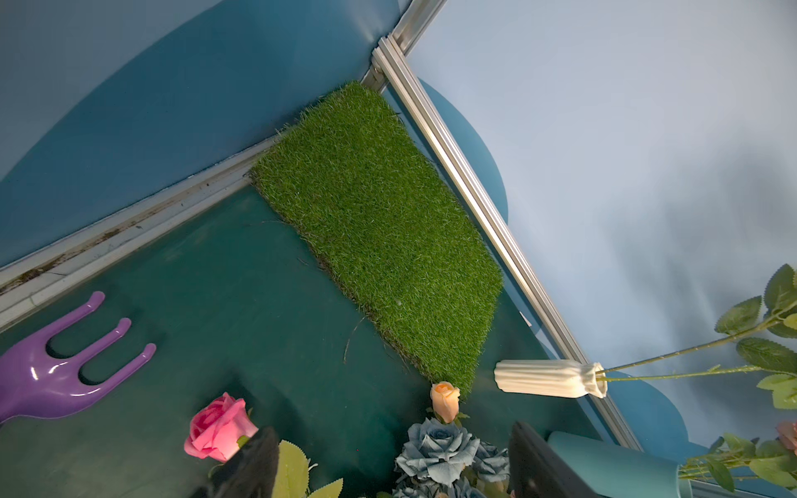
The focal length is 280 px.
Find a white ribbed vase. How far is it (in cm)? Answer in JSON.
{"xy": [549, 377], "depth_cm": 46.9}
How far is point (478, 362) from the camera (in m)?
0.536
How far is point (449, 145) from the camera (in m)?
0.491
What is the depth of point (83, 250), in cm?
26.5
